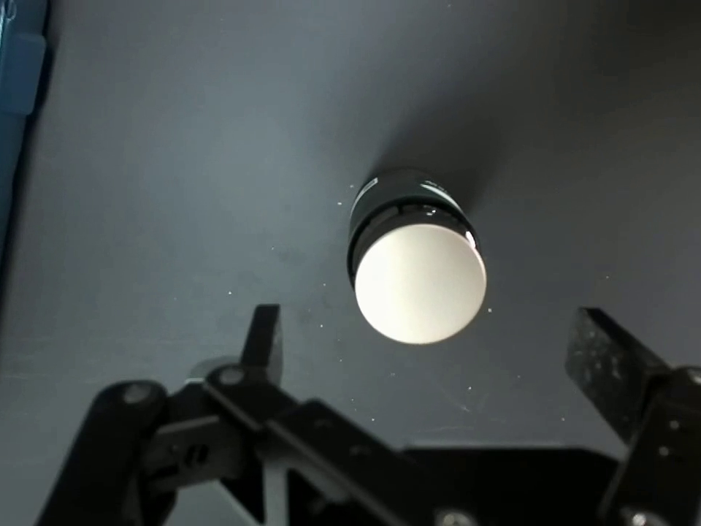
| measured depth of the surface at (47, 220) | 0.343 metres |
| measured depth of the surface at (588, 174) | 0.325 metres |
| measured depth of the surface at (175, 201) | 0.337 metres |
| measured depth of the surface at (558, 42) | 0.302 metres |
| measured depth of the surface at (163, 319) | 0.364 metres |
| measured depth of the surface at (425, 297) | 0.223 metres |
